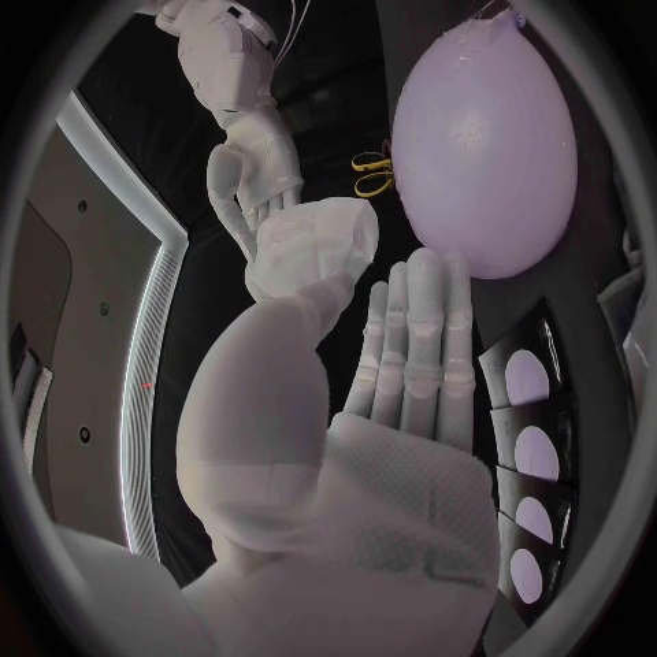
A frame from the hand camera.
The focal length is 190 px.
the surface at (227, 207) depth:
142 millimeters.
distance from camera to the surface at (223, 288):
975 millimeters.
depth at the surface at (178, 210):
1167 millimeters.
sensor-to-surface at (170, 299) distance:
1176 millimeters.
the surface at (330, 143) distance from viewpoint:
954 millimeters.
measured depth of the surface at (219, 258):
1088 millimeters.
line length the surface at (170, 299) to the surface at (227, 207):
1601 millimeters.
